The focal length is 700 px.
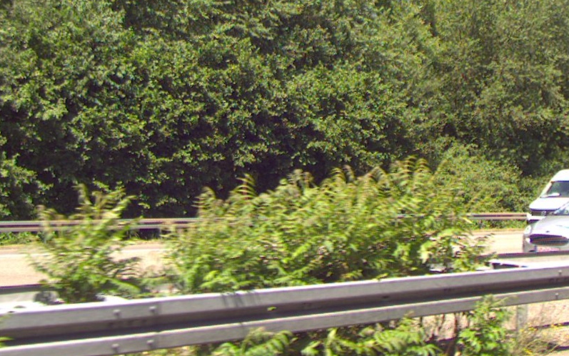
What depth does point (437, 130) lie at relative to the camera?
142 feet

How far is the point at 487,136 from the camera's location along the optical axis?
43.5 m

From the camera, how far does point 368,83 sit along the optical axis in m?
37.2

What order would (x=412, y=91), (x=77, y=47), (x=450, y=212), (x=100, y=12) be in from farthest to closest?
(x=412, y=91) → (x=100, y=12) → (x=77, y=47) → (x=450, y=212)

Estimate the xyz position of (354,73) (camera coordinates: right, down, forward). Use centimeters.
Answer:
(347, -507, 3593)

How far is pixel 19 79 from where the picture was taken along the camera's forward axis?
25.5 m

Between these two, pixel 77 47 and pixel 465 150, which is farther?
pixel 465 150

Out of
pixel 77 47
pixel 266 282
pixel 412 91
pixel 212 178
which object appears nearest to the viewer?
pixel 266 282

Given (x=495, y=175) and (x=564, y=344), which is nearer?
(x=564, y=344)

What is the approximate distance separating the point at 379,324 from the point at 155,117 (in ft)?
76.5

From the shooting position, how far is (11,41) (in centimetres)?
2849

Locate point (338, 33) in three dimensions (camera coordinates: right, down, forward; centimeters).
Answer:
(281, -739, 3791)

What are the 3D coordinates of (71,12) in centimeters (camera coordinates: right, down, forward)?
(-835, -621, 2688)

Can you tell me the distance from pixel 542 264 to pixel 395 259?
1417mm

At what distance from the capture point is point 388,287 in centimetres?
526

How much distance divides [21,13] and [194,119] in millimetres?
8243

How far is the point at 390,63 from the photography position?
1659 inches

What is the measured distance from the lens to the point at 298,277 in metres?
4.70

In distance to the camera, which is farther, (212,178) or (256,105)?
(212,178)

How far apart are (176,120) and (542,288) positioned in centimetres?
2356

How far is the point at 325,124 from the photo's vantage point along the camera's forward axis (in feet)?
106

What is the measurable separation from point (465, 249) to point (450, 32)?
40.3m

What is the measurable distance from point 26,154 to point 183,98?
6.79 meters
